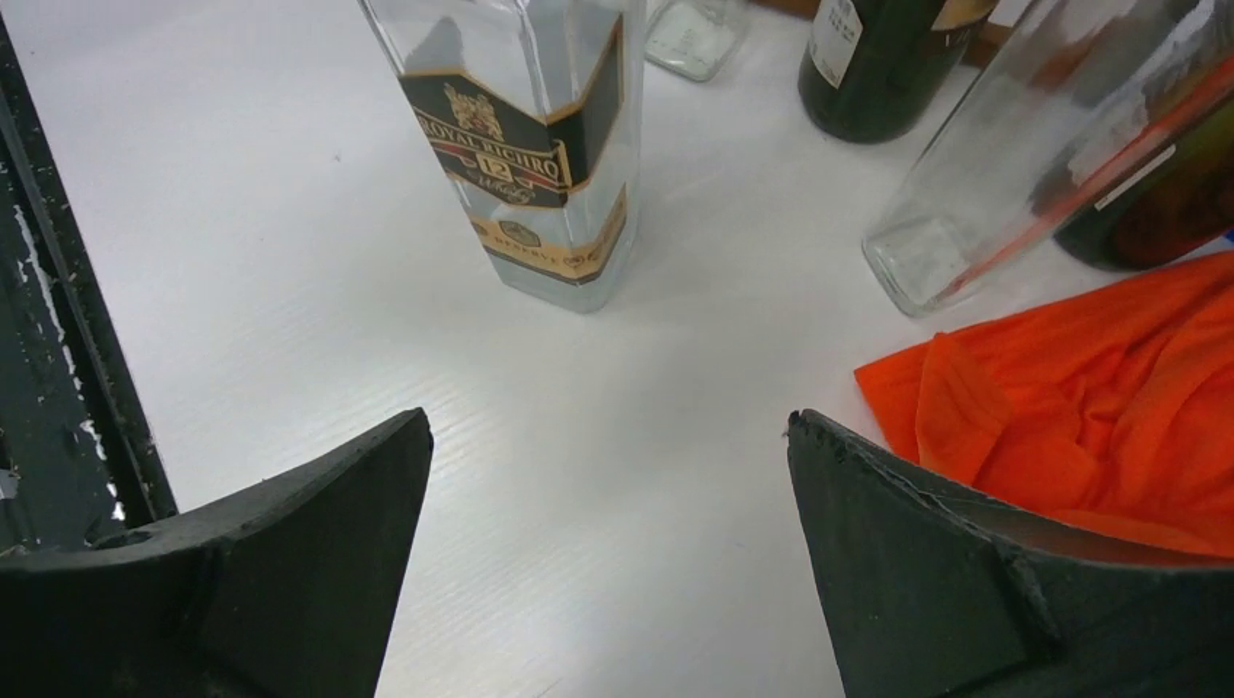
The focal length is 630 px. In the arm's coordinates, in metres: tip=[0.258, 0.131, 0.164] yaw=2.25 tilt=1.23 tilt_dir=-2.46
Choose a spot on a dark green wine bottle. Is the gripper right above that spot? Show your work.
Dark green wine bottle: at (888, 44)
Where the gripper would land: (610, 497)
Offset right in the picture ≈ 0.125 m
Offset up in the picture ≈ 0.191 m
Picture right, in the arm's axes = (cos(yaw), sin(yaw)) = (cos(2.25), sin(2.25)) = (-0.628, 0.778)
Picture up, in the arm's axes = (-sin(yaw), cos(yaw)) = (-0.778, -0.628)
Move = offset right × picture right + offset up × picture up = 0.125 × (-0.628, 0.778) + 0.191 × (-0.778, -0.628) = (-0.227, -0.023) m
New position = tip + move = (0.258, 0.131) + (-0.227, -0.023) = (0.031, 0.108) m
Distance to move = √((-0.227)² + (-0.023)²) = 0.228 m
Lined up (within 0.02 m)? 0.228 ≥ 0.02, so no
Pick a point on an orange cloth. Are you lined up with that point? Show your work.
Orange cloth: at (1060, 406)
Where the gripper would land: (610, 497)
Offset right in the picture ≈ 0.200 m
Offset up in the picture ≈ 0.036 m
Picture right, in the arm's axes = (cos(yaw), sin(yaw)) = (cos(2.25), sin(2.25)) = (-0.628, 0.778)
Picture up, in the arm's axes = (-sin(yaw), cos(yaw)) = (-0.778, -0.628)
Move = offset right × picture right + offset up × picture up = 0.200 × (-0.628, 0.778) + 0.036 × (-0.778, -0.628) = (-0.154, 0.133) m
New position = tip + move = (0.258, 0.131) + (-0.154, 0.133) = (0.104, 0.264) m
Distance to move = √((-0.154)² + 0.133²) = 0.203 m
Lined up (within 0.02 m)? 0.203 ≥ 0.02, so no
